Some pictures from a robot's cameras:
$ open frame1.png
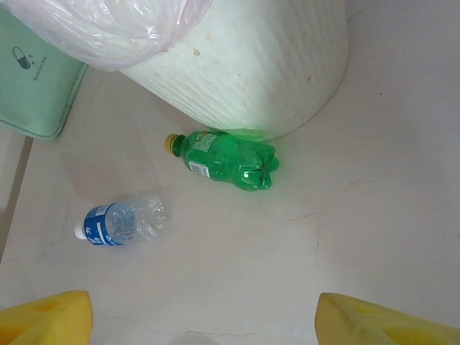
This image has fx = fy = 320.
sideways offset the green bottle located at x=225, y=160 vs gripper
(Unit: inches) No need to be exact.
I need to move sideways to line up with the green bottle located at x=225, y=160, and the move is 1 inch right.

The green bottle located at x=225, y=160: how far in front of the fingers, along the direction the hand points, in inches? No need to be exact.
The fingertips would come level with the green bottle located at x=225, y=160 after a forward move of 11 inches.

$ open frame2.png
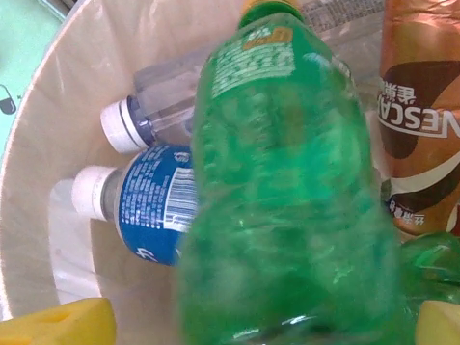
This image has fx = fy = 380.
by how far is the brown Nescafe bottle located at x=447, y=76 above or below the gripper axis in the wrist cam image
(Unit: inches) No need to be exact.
Looking through the wrist camera, the vertical separation between the gripper's forward line and the brown Nescafe bottle located at x=447, y=76 is 2 inches up.

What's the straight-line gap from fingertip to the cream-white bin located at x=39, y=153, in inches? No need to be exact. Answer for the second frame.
The straight-line distance between the gripper tips and the cream-white bin located at x=39, y=153 is 6 inches.

